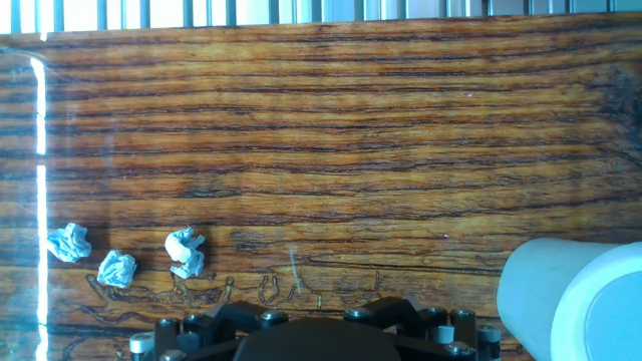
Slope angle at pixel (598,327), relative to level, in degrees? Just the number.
18
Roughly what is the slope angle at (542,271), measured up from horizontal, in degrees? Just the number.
84
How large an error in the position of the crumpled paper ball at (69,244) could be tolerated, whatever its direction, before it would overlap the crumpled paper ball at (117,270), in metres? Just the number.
0.015
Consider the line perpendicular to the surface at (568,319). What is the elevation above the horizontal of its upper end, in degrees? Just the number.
50
